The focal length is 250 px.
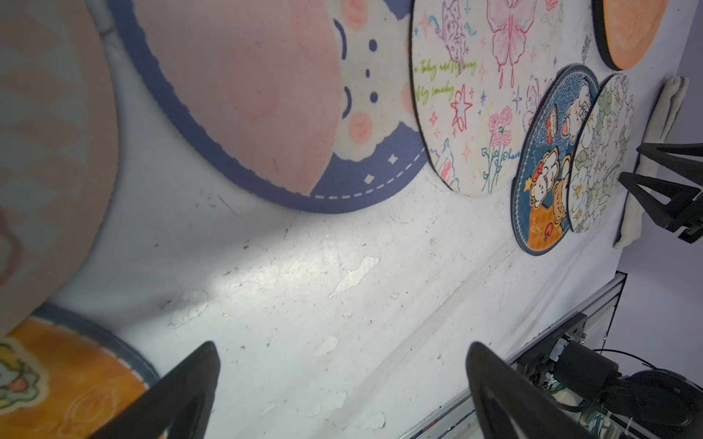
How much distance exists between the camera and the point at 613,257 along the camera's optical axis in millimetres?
447

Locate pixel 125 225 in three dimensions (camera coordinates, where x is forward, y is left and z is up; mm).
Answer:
(93, 84, -3)

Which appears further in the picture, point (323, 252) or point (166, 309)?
point (323, 252)

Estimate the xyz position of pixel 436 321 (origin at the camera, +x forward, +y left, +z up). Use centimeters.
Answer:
(21.0, -7.6, -8.4)

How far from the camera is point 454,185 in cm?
18.0

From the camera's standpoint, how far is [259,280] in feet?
0.41

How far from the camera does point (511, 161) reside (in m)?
0.21

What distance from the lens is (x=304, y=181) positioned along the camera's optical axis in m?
0.12

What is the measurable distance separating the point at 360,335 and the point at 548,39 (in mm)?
262

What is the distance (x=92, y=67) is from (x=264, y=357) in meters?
0.14

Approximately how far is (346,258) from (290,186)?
0.177 feet

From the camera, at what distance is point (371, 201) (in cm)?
14.7

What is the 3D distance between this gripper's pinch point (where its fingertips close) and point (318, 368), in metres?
0.07

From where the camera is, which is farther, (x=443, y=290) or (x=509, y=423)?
(x=443, y=290)

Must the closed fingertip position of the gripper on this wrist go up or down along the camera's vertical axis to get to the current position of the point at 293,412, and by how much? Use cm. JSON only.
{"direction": "down", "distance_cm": 6.4}

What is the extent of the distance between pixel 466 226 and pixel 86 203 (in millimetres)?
219

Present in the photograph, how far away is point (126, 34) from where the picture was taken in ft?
0.27

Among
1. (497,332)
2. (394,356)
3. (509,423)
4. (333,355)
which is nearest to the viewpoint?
(509,423)

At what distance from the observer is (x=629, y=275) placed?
517 millimetres

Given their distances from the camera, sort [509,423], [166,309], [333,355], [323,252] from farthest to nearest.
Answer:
[333,355] > [323,252] > [166,309] > [509,423]

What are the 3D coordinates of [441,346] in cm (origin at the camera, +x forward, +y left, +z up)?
(22.3, -8.5, -11.0)

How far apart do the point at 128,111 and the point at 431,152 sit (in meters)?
0.15

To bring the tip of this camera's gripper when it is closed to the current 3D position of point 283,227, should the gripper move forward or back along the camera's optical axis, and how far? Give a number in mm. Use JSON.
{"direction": "forward", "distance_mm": 29}

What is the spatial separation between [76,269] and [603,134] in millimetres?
466

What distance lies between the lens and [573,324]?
0.39 metres

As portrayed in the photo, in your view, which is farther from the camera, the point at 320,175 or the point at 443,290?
the point at 443,290

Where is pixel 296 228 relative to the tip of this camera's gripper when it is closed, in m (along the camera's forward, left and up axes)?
(0.033, 0.027, 0.044)
